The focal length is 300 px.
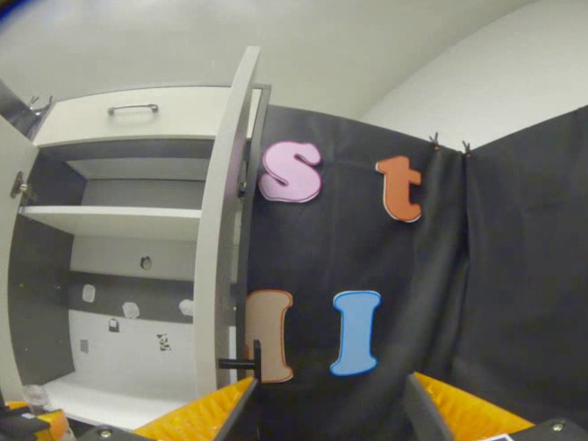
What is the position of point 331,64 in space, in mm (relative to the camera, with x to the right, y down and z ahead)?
(244, -1394, 1937)

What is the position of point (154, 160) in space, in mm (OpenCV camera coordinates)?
(-316, -163, 592)

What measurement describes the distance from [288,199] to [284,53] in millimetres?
1683

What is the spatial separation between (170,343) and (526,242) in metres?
1.111

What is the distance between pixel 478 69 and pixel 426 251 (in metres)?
1.325

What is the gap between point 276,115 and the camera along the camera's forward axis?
3.374ft

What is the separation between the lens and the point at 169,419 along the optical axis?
85 mm

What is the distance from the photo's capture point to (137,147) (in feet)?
1.712

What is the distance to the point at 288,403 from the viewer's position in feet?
2.205

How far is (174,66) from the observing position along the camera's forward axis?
6.243 feet

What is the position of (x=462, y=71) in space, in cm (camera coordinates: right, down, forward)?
(98.2, -110.9, 135.2)

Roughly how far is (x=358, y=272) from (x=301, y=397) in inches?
18.45

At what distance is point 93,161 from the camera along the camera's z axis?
0.561 meters

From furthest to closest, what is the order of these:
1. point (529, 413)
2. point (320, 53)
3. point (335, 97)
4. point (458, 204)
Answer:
1. point (335, 97)
2. point (320, 53)
3. point (458, 204)
4. point (529, 413)

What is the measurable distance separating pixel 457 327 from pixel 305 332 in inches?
21.06

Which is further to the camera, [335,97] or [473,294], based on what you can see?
[335,97]

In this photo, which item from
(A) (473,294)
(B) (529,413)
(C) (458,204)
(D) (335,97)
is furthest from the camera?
(D) (335,97)

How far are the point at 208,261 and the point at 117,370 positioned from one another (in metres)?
0.714

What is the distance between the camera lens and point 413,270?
89.0 centimetres

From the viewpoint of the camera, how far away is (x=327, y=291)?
2.667 ft

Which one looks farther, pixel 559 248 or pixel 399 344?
pixel 399 344

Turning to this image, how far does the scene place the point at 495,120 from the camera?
105.3cm
